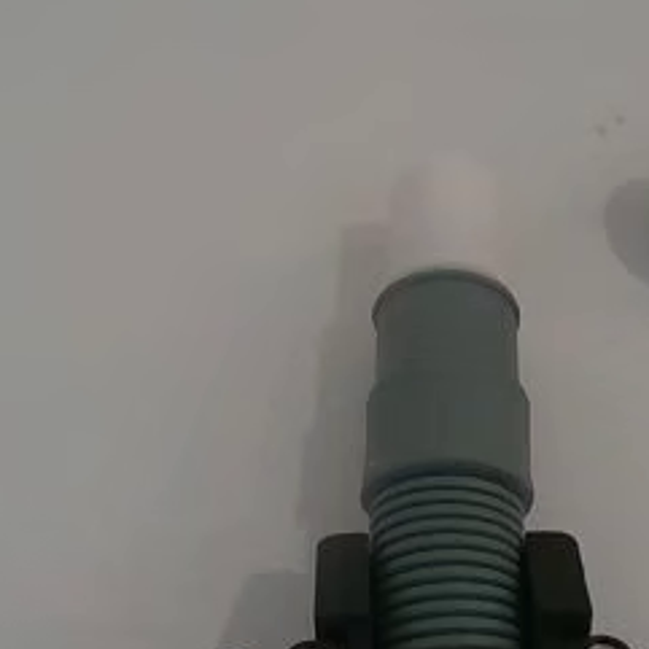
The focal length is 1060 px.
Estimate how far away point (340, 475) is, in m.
0.15
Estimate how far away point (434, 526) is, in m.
0.14
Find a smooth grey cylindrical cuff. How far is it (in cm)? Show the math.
Pixel: (445, 378)
Edge pixels: (373, 387), (524, 392)
Apparent size = √((524 - 373)² + (392 - 387)²) = 151 px
True size ≈ 2.2 cm
Depth = focal length · true size / apparent size = 1060 · 2.2 / 151 = 15.4 cm
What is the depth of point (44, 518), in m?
0.14
